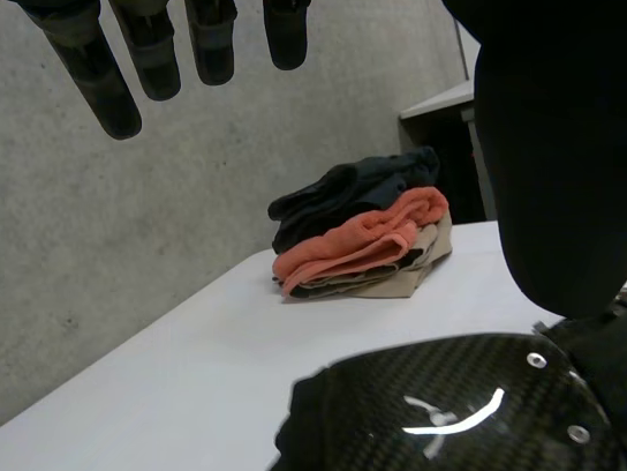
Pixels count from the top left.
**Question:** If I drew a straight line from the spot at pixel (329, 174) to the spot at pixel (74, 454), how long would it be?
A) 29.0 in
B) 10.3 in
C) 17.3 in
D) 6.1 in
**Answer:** C

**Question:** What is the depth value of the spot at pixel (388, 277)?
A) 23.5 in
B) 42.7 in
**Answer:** A

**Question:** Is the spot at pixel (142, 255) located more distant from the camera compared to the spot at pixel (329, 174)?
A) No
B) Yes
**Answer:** B

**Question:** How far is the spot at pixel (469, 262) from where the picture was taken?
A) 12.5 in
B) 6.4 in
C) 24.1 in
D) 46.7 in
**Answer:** C

